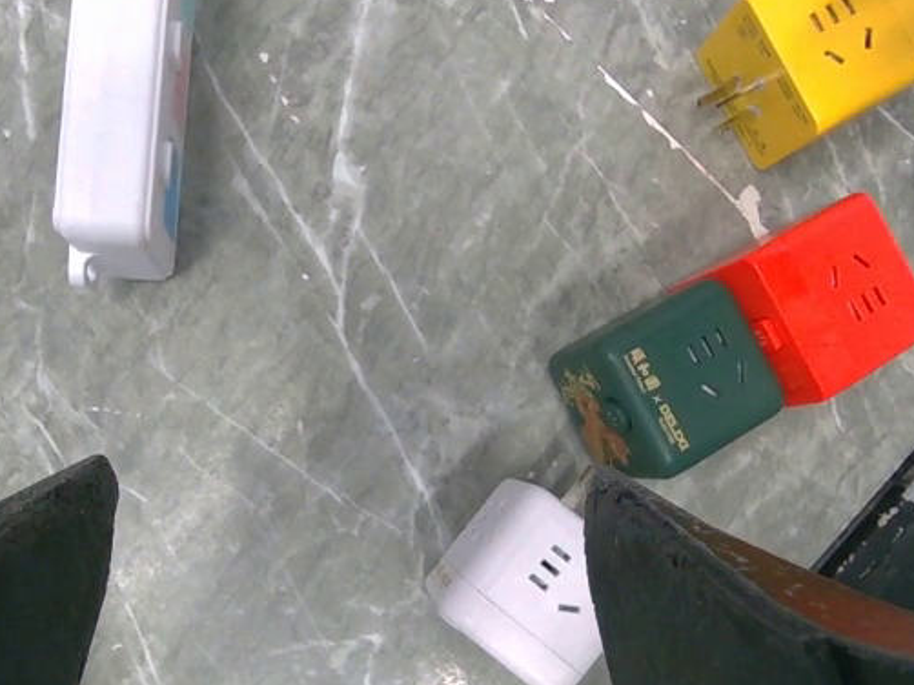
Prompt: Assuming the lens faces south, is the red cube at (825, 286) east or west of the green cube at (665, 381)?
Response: west

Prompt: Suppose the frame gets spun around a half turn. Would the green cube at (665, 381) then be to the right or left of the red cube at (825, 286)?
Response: right

